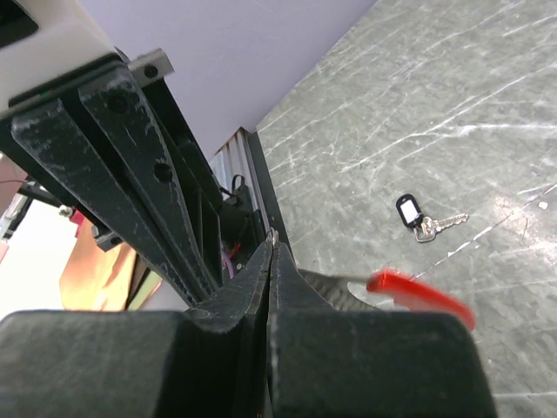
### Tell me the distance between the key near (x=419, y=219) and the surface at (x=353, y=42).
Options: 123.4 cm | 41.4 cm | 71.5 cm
41.4 cm

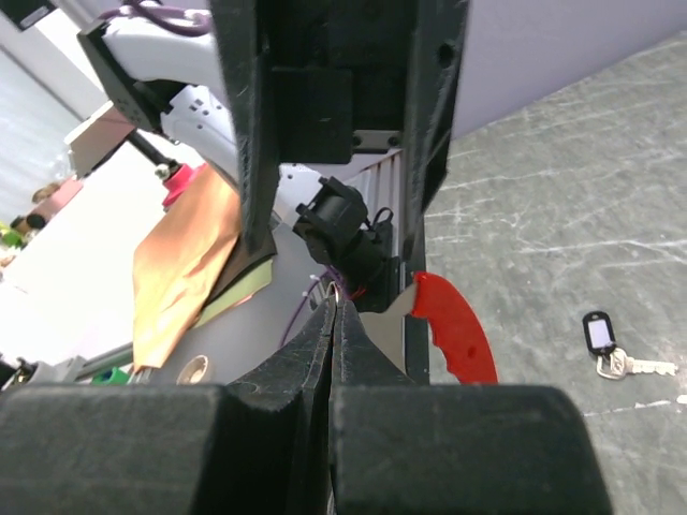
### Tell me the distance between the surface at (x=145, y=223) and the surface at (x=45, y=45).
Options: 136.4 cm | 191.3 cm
191.3 cm

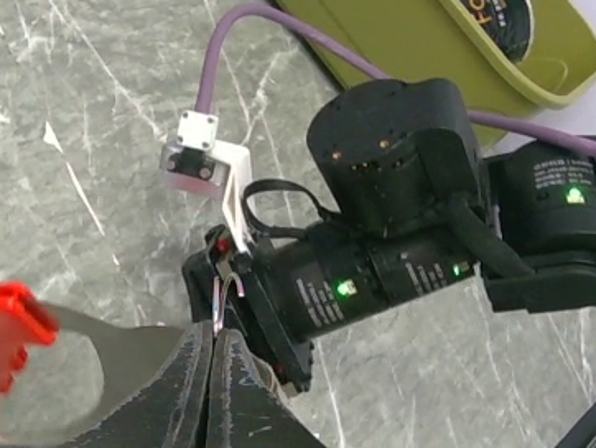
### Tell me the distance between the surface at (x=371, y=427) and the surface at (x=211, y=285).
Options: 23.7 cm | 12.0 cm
23.7 cm

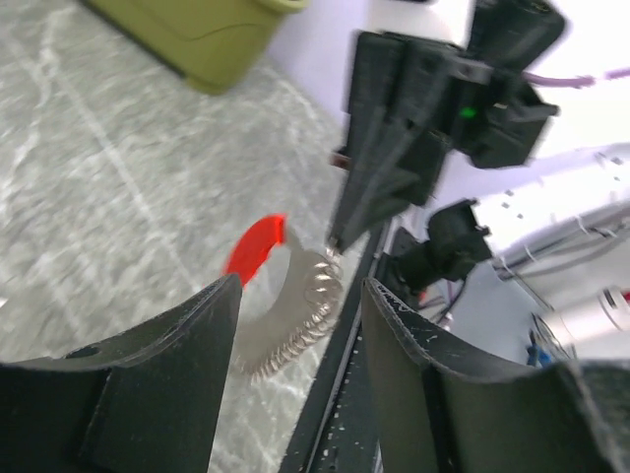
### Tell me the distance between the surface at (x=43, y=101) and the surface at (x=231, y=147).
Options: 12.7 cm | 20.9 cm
20.9 cm

